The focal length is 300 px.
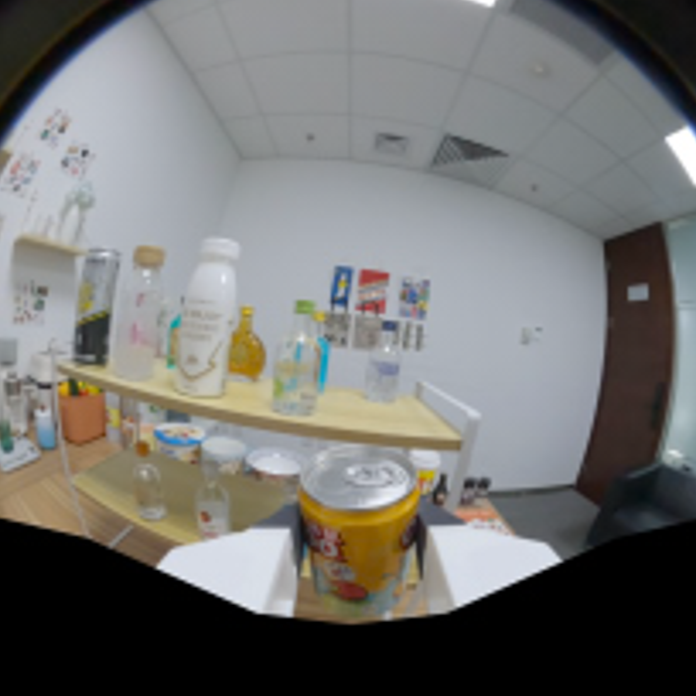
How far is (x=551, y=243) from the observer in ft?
6.710

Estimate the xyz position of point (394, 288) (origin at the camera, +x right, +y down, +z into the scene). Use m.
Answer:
(0.325, -0.426, 2.073)

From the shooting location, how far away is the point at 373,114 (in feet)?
4.722

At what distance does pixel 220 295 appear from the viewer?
0.248 meters

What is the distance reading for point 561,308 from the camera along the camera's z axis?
2.057m

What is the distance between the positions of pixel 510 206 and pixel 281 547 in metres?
2.725

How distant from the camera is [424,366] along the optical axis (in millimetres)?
2082

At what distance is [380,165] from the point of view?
2054mm

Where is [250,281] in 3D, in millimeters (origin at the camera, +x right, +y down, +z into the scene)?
(-714, -492, 2079)

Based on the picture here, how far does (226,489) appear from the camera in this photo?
1.234ft

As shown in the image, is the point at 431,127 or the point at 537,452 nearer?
the point at 431,127

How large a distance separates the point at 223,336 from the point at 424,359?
194.3cm

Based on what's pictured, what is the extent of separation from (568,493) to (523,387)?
1.312 meters

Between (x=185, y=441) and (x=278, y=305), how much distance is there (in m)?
1.558

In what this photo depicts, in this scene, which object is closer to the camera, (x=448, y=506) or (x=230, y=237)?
(x=448, y=506)

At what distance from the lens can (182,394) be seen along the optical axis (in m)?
0.243

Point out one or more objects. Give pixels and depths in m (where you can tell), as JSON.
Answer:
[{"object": "wooden shelf", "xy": [261, 417], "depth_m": 0.225}, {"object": "small bottle", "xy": [298, 359], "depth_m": 0.239}, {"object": "dark jar", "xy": [93, 308]}, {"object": "yellow can", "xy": [359, 527], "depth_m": 0.089}, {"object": "white bottle", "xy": [209, 319], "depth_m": 0.243}, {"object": "clear bottle", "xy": [138, 315]}]
